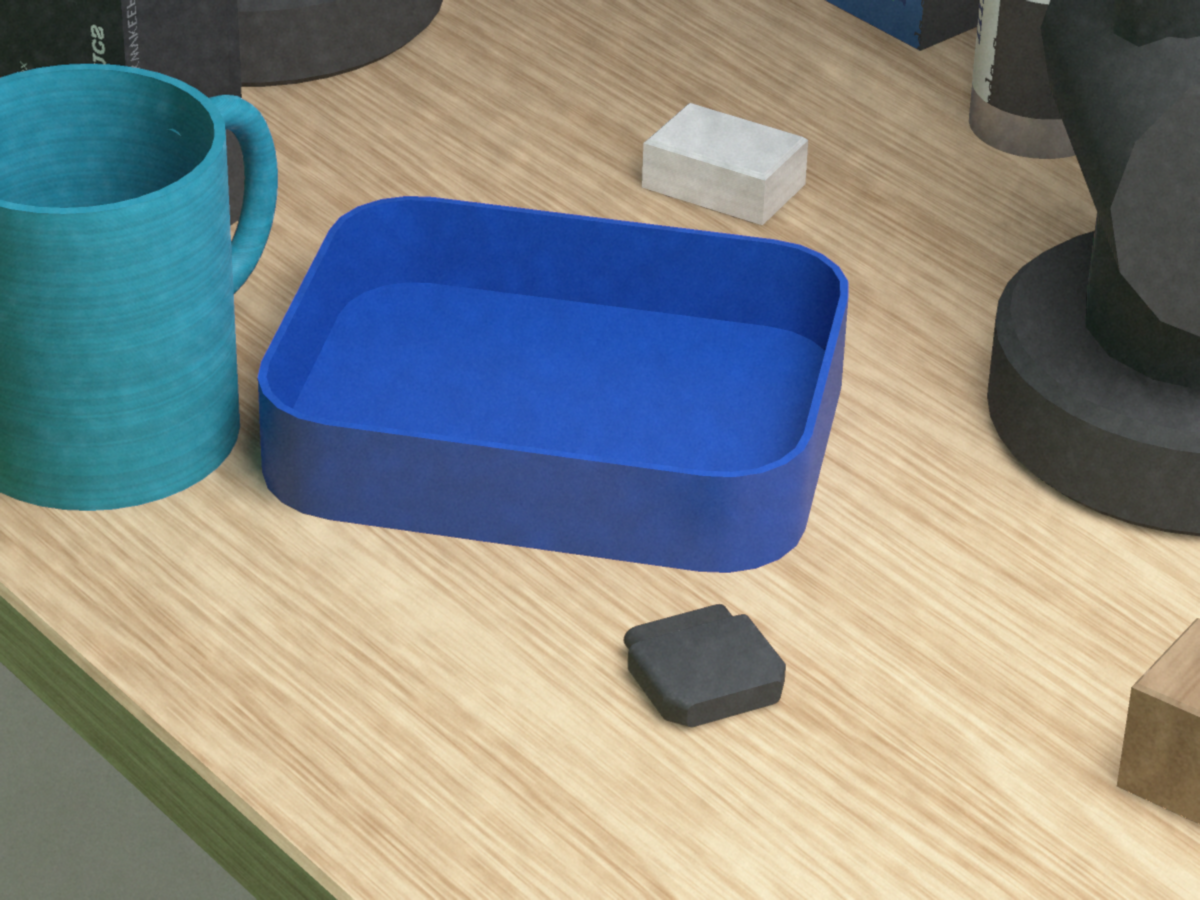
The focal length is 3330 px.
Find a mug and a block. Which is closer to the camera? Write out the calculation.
Mug: pixel (121, 282), depth ~ 89.3 cm
Block: pixel (724, 164), depth ~ 105.9 cm
Comparison: 89.3 < 105.9
Closer: mug
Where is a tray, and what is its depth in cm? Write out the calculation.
Pixel: (557, 378)
Endpoints: (271, 341), (833, 418)
Size in pixels = sqrt((833 - 271)**2 + (418 - 341)**2) = 567 px
Actual size ~ 16.2 cm
Distance = focal length * actual size / size in pixels = 3330 * 16.2 / 567 = 95.1 cm
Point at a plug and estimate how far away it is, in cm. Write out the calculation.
Pixel: (704, 665)
Endpoints: (638, 683), (772, 647)
Size in pixels = sqrt((772 - 638)**2 + (683 - 647)**2) = 139 px
Actual size ~ 3.7 cm
Distance = focal length * actual size / size in pixels = 3330 * 3.7 / 139 = 88.6 cm
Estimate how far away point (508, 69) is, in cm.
114.5
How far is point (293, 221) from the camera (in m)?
1.06
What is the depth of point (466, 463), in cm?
91.1
